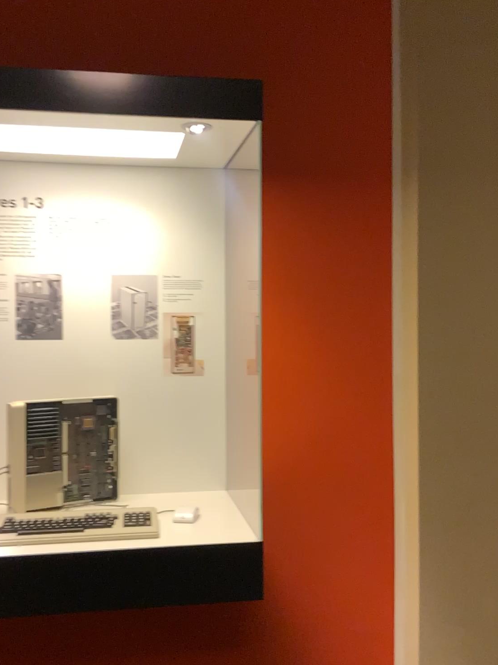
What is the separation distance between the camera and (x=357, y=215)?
2.53 m

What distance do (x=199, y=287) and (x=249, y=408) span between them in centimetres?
65

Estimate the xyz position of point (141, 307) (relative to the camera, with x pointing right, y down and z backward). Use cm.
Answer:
(-27, -6, -180)

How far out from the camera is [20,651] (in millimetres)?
2302

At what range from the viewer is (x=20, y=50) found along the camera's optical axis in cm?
229

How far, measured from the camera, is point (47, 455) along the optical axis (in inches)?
73.7

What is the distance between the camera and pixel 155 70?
7.70 ft

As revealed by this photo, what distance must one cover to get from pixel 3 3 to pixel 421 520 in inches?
85.8

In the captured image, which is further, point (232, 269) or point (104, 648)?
point (104, 648)

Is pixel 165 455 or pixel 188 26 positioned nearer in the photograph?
pixel 165 455

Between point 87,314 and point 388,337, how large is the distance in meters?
1.19

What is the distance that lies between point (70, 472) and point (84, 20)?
1.47 meters

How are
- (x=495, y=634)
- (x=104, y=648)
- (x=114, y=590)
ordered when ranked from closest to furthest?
(x=114, y=590) < (x=104, y=648) < (x=495, y=634)

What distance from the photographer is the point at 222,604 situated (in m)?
2.34

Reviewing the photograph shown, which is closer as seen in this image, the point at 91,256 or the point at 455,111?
the point at 91,256

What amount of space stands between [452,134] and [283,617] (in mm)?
1745

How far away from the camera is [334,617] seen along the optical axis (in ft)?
8.27

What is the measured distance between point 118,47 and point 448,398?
5.27 ft

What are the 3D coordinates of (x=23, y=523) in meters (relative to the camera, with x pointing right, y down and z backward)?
(-0.61, 0.51, -1.92)

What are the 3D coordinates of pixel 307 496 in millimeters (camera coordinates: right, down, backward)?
(200, 566, -2496)

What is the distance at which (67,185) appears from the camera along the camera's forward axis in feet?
5.75

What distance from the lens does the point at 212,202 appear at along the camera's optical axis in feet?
6.04

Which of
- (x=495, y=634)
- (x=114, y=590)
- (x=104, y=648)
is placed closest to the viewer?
(x=114, y=590)
